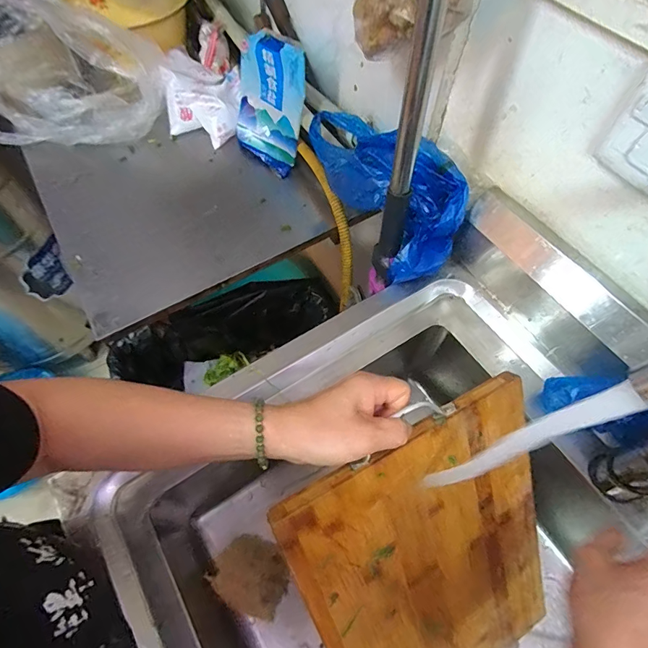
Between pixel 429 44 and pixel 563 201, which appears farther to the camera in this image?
pixel 563 201

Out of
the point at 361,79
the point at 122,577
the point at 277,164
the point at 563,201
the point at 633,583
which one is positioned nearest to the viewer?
the point at 633,583

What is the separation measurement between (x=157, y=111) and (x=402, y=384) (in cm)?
61.7

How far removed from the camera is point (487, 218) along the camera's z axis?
19.58 inches

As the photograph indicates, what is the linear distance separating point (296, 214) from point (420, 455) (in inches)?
17.13

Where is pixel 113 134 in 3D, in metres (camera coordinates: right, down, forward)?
(-0.348, -0.313, 0.670)

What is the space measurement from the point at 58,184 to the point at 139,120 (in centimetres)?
16.8

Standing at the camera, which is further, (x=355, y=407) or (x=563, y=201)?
(x=563, y=201)

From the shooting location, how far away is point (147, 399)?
305 millimetres

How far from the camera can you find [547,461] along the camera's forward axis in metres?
0.539

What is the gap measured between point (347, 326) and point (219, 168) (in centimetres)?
39.1

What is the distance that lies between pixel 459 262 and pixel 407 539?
352 mm

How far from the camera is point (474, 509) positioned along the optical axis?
39.2 cm

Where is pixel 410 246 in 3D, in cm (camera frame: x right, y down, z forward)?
(10.8, -9.7, 50.7)

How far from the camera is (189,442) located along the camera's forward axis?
11.97 inches

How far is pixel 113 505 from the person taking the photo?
1.352ft

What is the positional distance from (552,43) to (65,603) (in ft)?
1.886

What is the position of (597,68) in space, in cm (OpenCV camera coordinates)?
(24.2, -22.6, 35.8)

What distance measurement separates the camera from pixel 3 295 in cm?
100.5

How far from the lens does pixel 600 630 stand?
0.931 feet

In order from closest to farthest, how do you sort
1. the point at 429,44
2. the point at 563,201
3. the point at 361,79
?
the point at 429,44
the point at 563,201
the point at 361,79

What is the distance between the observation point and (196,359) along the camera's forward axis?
0.782 metres

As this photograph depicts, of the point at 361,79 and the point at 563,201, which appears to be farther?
the point at 361,79
